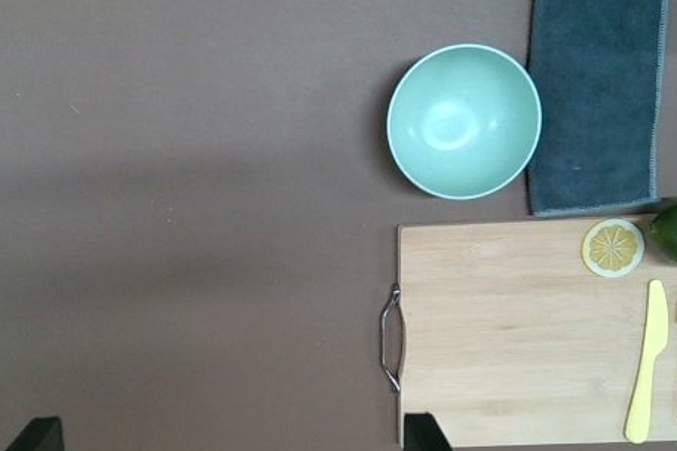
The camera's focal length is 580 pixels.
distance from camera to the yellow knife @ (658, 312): 56 centimetres
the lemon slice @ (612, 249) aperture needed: 6 centimetres
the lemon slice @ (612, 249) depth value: 55 centimetres
